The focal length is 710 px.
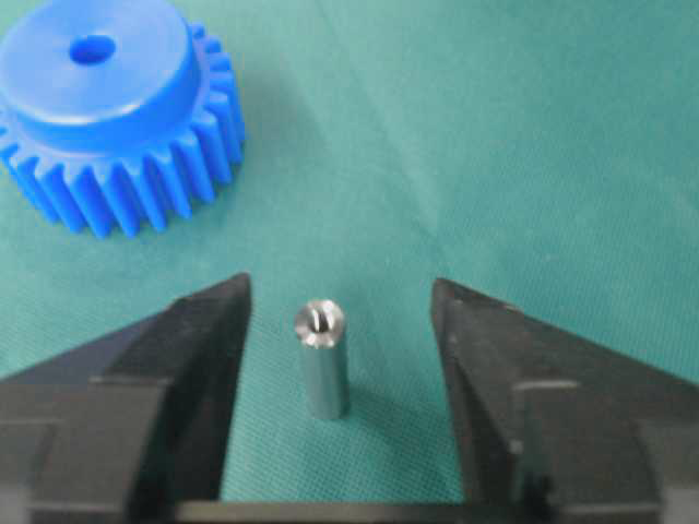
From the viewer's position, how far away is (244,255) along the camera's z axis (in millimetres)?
226

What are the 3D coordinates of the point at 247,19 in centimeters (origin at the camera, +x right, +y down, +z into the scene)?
(-3.9, -10.2, 28.5)

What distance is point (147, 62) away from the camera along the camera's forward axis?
211mm

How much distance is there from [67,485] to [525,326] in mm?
75

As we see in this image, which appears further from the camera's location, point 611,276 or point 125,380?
point 611,276

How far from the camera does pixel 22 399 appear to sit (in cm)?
8.9

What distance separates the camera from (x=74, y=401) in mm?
89

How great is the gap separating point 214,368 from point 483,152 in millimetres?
150

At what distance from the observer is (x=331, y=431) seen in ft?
0.639

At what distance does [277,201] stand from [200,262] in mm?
33

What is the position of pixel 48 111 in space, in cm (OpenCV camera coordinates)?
(-8.4, -4.6, 20.1)

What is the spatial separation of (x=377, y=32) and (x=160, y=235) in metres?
0.120

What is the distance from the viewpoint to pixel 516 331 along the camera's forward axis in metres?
0.117

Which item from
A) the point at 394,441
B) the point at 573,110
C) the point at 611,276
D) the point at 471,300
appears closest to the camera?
the point at 471,300

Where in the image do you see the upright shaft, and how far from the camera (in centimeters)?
(321, 358), 16.5 centimeters

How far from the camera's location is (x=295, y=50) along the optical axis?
274 mm

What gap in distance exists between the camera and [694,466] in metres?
0.079
